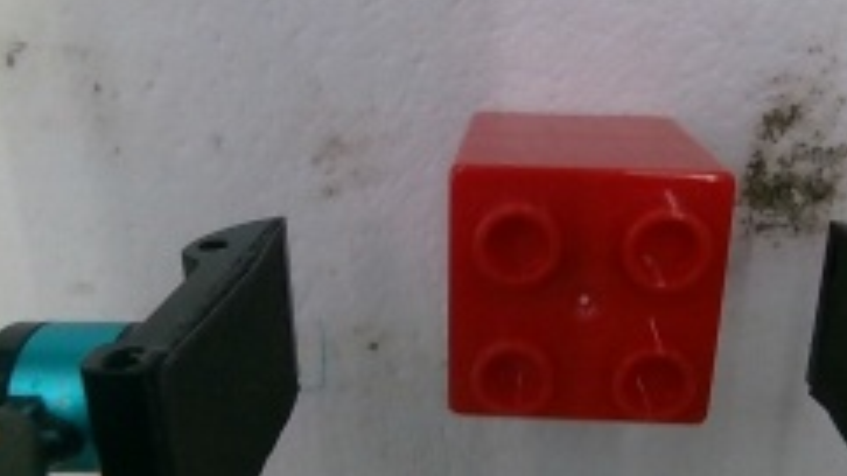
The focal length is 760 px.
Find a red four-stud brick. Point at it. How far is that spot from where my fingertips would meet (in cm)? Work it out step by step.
Where the fingertips would meet: at (544, 281), depth ≈ 11.4 cm
Red four-stud brick: at (589, 267), depth ≈ 8.9 cm
Forward = object depth − fingertip depth = 8.9 − 11.4 = -2.5 cm
Right of the fingertips ≈ 0.3 cm
Down from the fingertips ≈ -0.3 cm
Distance = √(forward² + right² + down²) = √((-2.5)² + 0.3² + (-0.3)²) = 2.5 cm
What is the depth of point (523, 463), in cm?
13.7
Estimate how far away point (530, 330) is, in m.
0.091
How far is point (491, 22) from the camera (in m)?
0.115
